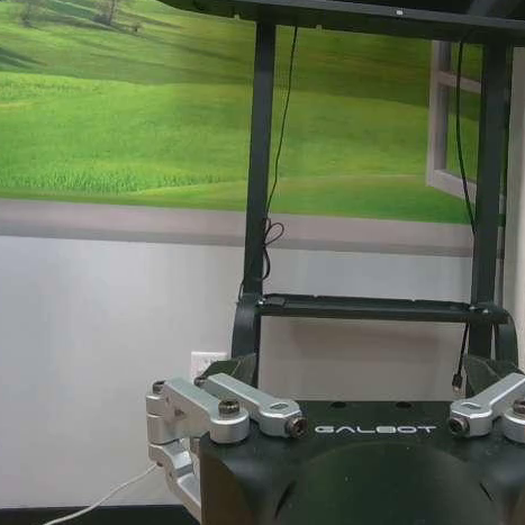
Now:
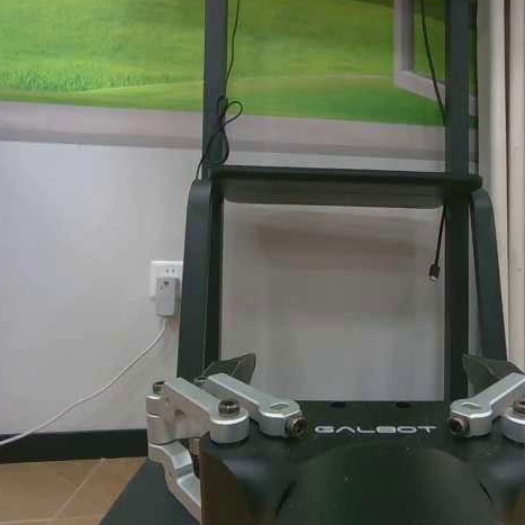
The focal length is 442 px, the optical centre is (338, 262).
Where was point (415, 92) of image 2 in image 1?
[445, 191]
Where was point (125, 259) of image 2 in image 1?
[168, 349]
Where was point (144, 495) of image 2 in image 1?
out of view
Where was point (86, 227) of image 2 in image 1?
[133, 319]
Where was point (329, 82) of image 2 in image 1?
[364, 182]
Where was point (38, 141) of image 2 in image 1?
[91, 239]
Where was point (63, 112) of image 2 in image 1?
[114, 212]
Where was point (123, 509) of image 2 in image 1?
out of view
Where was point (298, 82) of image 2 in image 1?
[334, 182]
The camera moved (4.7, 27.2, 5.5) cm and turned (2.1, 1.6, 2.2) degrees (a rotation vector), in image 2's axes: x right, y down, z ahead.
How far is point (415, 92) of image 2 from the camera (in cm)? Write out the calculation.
Same point in image 1: (445, 191)
Lens distortion: small
With the camera's turn undone = (445, 191) rotated by (-2.1, -1.6, -2.2) degrees = (429, 204)
Shift in y = 204 - 92 = 112 px
Pixels from centre = 204 - 262 = -58 px
Depth = (focal length * move down - pixels from centre * move ahead) / shift = (442 * 27.2 - (-58) * 5.5) / 112 = (12022.4 - (-319)) / 112 = 12341.4 / 112 = 110.2 cm
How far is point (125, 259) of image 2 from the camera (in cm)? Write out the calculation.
Same point in image 1: (168, 349)
Lens distortion: small
With the camera's turn undone = (168, 349) rotated by (-2.1, -1.6, -2.2) degrees = (156, 374)
Shift in y = 374 - 259 = 115 px
Pixels from centre = 374 - 262 = 112 px
Depth = (focal length * move down - pixels from centre * move ahead) / shift = (442 * 27.2 - 112 * 5.5) / 115 = (12022.4 - 616) / 115 = 11406.4 / 115 = 99.2 cm
